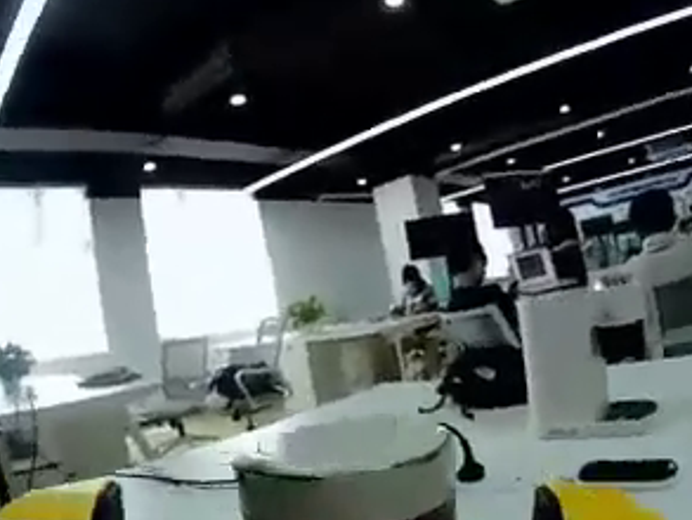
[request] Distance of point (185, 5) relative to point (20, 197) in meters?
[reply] A straight line from point (20, 197) to point (185, 5) would be 2.84 meters long.
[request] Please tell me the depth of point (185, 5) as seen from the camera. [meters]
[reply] Point (185, 5) has a depth from the camera of 2.83 meters.
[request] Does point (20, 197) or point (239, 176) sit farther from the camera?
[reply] Ranking point (20, 197) and point (239, 176) by depth, the farther comes out as point (239, 176).
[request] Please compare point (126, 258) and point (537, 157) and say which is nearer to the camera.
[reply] Of point (126, 258) and point (537, 157), the shallower in depth is point (126, 258).
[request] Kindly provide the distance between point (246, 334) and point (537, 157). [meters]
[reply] Measured in 3D, the distance from point (246, 334) to point (537, 157) is 4.14 meters.
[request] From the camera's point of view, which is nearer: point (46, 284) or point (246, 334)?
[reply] From the camera's viewpoint, the closer of point (46, 284) and point (246, 334) is point (46, 284).
